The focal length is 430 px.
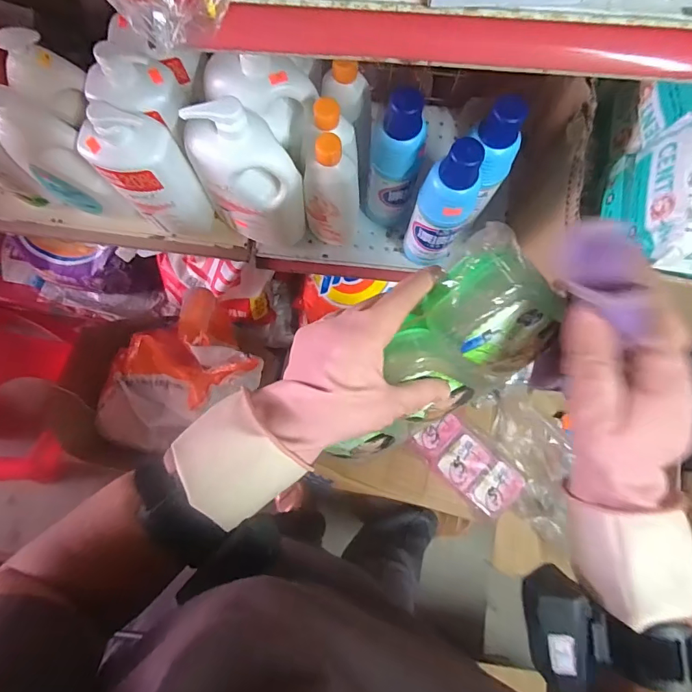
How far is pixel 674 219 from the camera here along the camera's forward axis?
0.397 meters

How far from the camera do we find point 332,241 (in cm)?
68.4

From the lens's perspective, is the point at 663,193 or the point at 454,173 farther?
the point at 454,173

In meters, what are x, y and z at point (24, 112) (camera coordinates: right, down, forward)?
(-0.388, -0.281, 0.493)

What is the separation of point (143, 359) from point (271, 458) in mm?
673

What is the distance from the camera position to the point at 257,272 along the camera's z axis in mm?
885

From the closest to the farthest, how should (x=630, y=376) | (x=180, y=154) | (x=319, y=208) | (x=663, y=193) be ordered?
1. (x=630, y=376)
2. (x=663, y=193)
3. (x=180, y=154)
4. (x=319, y=208)

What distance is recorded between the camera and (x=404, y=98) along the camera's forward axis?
461 mm

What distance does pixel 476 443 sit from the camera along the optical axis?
0.873 metres

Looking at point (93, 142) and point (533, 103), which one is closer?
point (93, 142)

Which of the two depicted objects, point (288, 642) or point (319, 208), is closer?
point (288, 642)

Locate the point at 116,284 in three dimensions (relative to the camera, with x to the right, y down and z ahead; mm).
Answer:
(-531, -145, 973)

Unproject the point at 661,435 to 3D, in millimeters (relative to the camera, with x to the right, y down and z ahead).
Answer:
(178, 50, 253)

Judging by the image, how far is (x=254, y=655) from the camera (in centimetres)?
18.8

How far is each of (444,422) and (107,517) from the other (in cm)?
69.5

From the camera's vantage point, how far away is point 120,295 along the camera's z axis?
41.18 inches

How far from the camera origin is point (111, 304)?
1.042m

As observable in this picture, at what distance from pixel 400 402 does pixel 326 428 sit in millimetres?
55

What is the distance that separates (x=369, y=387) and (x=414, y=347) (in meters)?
0.056

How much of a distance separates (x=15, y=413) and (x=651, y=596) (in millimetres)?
1150

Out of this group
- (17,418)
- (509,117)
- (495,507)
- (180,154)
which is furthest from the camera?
(17,418)

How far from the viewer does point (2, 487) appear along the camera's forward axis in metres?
1.541

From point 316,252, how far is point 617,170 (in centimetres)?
41.0
